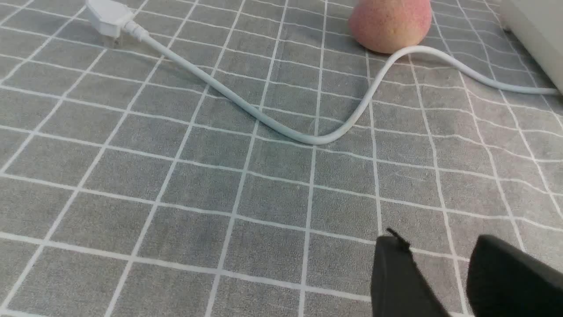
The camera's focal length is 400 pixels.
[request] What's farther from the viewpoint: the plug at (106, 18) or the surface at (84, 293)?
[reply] Looks like the plug at (106, 18).
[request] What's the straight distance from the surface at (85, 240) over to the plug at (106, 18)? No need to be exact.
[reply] I'd say 8 inches.
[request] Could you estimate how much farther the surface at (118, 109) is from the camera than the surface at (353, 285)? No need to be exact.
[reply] Close to 2 inches.
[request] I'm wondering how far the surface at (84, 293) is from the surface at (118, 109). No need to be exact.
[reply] That's roughly 5 inches.
